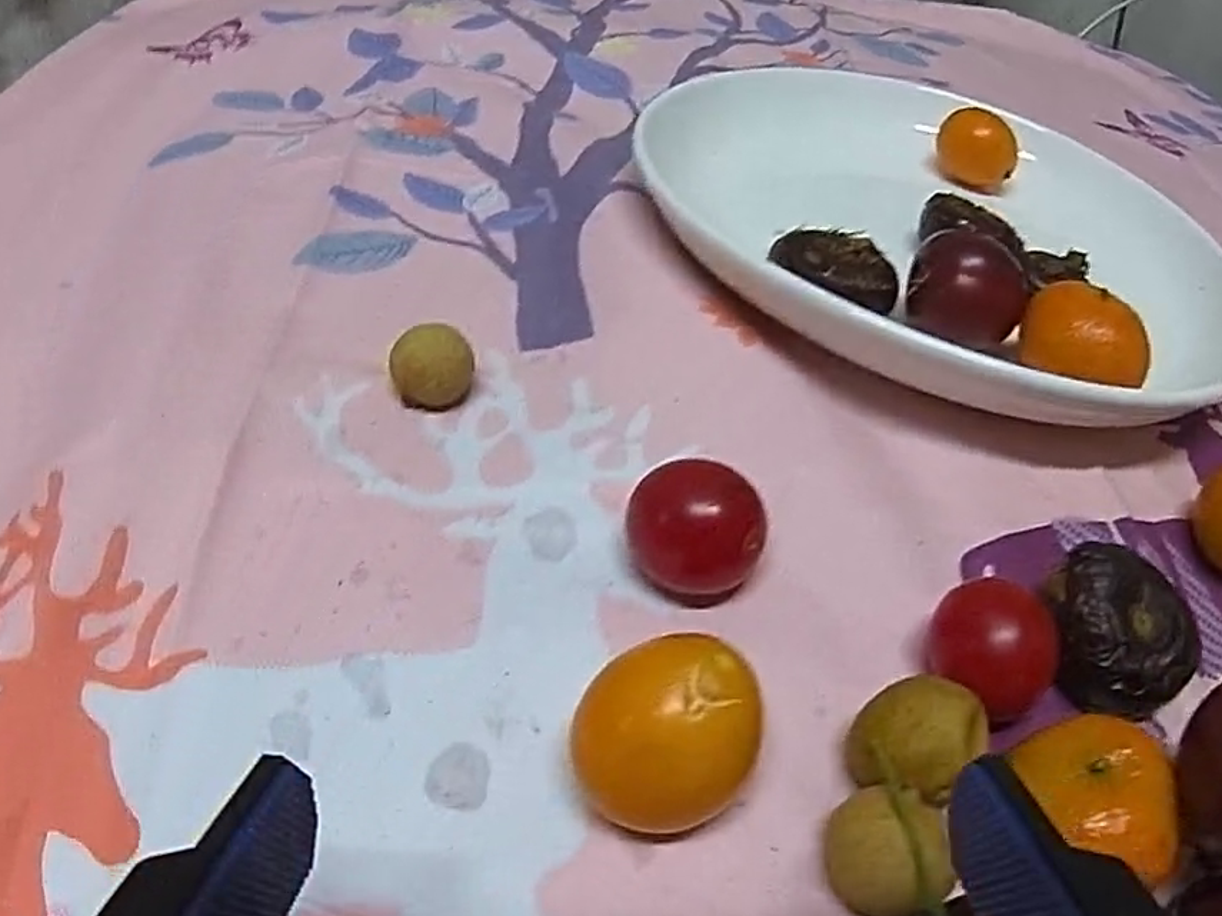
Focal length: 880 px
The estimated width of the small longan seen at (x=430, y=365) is 2.4 cm.
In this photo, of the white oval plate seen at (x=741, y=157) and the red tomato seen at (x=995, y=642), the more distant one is the white oval plate.
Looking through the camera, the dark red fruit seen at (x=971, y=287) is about 24.4 cm away.
